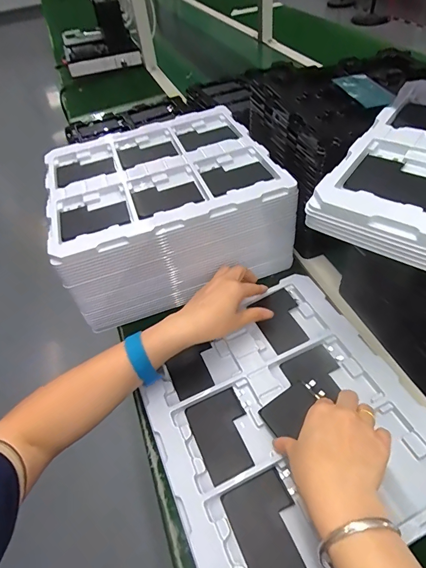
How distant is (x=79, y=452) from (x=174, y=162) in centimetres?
63.8

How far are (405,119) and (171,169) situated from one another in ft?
1.000

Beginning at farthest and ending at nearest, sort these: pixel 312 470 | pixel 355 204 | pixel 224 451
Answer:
pixel 224 451 → pixel 355 204 → pixel 312 470

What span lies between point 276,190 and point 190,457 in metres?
0.328

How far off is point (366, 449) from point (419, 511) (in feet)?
0.377

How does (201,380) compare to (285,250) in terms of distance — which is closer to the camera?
(201,380)

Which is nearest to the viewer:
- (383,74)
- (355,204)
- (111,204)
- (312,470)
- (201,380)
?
(312,470)

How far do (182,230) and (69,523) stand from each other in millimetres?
689

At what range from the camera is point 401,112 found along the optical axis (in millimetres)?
421

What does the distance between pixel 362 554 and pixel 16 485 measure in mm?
276

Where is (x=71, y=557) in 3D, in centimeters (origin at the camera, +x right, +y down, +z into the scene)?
(-28.8, 55.6, 71.2)

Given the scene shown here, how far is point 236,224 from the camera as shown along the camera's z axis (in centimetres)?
45.6

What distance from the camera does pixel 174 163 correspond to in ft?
1.685

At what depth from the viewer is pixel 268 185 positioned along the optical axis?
0.455 metres

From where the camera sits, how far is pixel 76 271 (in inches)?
16.51

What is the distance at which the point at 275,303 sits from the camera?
0.499 m

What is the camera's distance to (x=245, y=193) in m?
0.445

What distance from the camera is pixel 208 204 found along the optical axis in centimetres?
44.4

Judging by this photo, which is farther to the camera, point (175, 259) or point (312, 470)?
point (175, 259)

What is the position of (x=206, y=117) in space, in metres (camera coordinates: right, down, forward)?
(-0.011, -0.286, 0.603)

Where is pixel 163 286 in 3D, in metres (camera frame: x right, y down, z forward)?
(-0.069, 0.004, 0.487)

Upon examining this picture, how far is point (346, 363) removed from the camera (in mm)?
431
